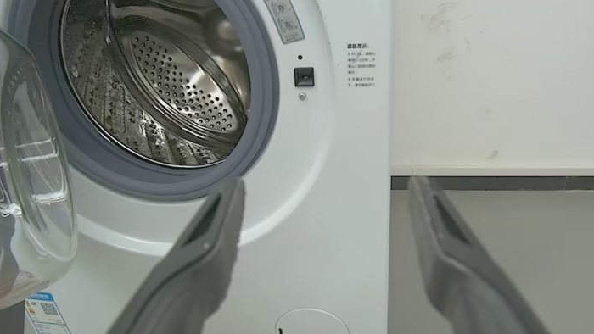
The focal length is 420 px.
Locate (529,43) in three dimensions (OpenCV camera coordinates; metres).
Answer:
(0.529, -0.283, 0.929)

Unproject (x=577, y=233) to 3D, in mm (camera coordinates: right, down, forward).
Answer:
(637, 152, 918)

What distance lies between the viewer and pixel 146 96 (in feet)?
2.916

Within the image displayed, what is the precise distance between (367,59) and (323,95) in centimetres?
6.7

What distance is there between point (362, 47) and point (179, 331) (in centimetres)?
39.4

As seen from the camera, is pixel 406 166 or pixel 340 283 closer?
pixel 340 283

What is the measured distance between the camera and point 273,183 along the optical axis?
1.784 ft

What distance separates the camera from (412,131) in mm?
1075

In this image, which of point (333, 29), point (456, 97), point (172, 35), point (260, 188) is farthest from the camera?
point (456, 97)

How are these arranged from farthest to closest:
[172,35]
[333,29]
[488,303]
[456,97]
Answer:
[456,97] > [172,35] > [333,29] > [488,303]

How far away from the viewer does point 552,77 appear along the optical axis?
37.55 inches

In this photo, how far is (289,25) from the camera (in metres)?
0.451

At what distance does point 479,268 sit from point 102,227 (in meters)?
0.636

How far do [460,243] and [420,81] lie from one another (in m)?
0.993

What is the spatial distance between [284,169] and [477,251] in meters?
0.454

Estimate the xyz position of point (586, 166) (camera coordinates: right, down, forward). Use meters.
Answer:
(0.742, -0.001, 1.033)

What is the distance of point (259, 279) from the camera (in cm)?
60.1

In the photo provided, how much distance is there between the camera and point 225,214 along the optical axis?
0.101 m

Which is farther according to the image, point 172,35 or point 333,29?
point 172,35

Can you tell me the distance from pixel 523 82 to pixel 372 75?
2.330ft

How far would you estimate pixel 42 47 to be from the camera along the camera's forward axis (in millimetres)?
541

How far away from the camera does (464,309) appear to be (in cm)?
7.6

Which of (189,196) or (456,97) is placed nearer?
(189,196)
